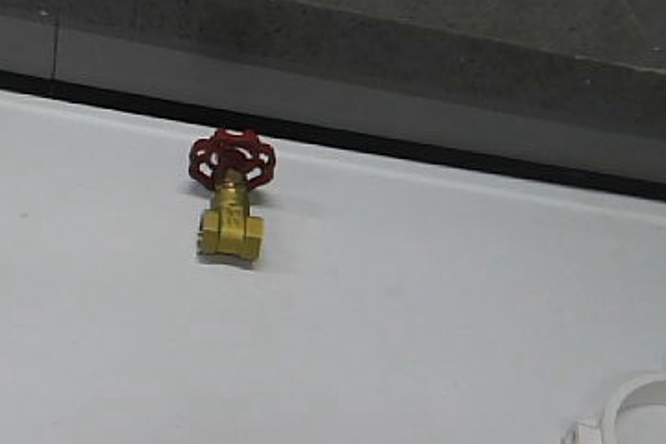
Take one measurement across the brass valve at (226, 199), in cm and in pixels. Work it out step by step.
Actual size ≈ 7.3 cm
Opposite edges: (218, 255), (237, 132)
Apparent size = √((237 − 218)² + (255 − 132)²) = 124 px
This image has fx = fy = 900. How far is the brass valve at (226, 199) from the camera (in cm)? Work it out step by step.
Depth = focal length × actual size ÷ apparent size = 900 × 7.3 ÷ 124 = 53.0 cm
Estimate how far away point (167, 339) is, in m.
0.463
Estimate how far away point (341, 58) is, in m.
0.559
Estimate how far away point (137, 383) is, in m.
0.439
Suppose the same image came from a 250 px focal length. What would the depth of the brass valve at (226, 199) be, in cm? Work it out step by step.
Depth = focal length × actual size ÷ apparent size = 250 × 7.3 ÷ 124 = 14.7 cm
